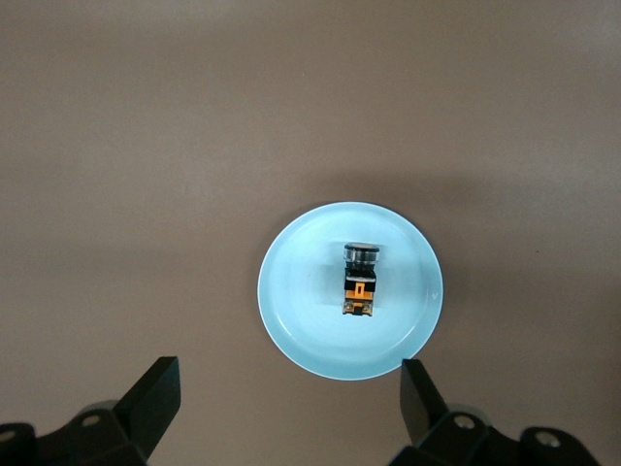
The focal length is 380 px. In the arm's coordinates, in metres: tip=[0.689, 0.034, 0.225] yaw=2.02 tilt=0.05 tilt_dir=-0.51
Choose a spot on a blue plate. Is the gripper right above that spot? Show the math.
Blue plate: pixel (333, 344)
Spot straight below the gripper: (312, 272)
Gap right in the image: about 0.020 m
Gap up in the image: about -0.078 m
Image right, in the arm's axes = (cos(yaw), sin(yaw)) = (cos(2.02), sin(2.02)) = (-0.434, 0.901)
Image up, in the arm's axes = (-sin(yaw), cos(yaw)) = (-0.901, -0.434)
Move = gap right * image right + gap up * image up = 0.020 * (-0.434, 0.901) + (-0.078) * (-0.901, -0.434) = (0.062, 0.052) m
Target = tip + move = (0.689, 0.034) + (0.062, 0.052) = (0.751, 0.086) m
Length of the move = sqrt(0.062^2 + 0.052^2) = 0.081 m
Lined up (within 0.02 m)? 0.081 >= 0.02, so no
